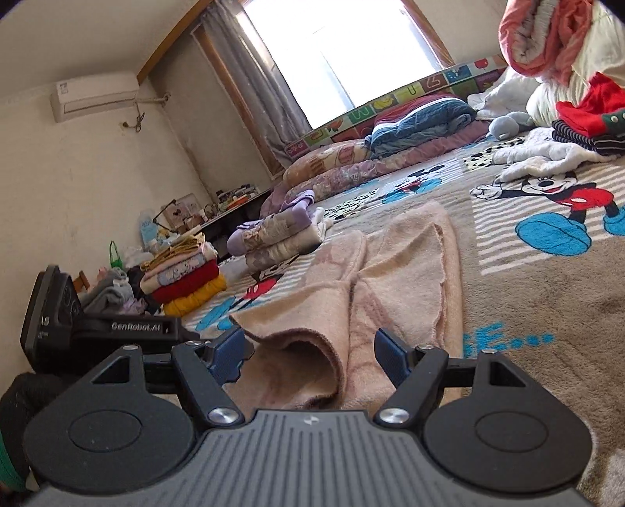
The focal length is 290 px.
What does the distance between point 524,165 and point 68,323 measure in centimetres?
64.3

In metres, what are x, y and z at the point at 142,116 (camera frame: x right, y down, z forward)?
(-1.487, -1.318, 2.047)

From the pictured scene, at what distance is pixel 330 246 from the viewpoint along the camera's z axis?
497 mm

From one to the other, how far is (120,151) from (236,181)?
1.054 m

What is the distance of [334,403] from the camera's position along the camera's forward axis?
180mm

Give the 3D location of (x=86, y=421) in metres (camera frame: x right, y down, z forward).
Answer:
(-0.049, 0.035, 0.042)

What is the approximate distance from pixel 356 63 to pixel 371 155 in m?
0.832

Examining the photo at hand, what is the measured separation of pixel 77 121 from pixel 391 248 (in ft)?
8.219

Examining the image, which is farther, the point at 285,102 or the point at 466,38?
the point at 285,102

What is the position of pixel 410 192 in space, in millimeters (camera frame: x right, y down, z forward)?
(273, -192, 738)

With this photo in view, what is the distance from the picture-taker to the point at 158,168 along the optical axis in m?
2.133

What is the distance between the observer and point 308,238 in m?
0.676

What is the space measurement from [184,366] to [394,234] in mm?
394

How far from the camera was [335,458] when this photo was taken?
4.4 cm

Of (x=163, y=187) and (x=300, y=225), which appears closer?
(x=300, y=225)

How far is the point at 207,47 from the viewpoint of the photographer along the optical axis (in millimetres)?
1807

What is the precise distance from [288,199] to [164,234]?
38.03 inches

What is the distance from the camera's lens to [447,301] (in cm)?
22.2

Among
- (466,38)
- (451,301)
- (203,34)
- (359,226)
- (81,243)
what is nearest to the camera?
(451,301)

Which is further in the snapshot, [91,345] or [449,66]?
[449,66]

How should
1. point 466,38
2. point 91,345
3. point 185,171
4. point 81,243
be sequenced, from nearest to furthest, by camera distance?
point 91,345, point 466,38, point 81,243, point 185,171

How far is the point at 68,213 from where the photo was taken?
145.2cm

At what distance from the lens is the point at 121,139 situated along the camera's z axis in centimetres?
187.0
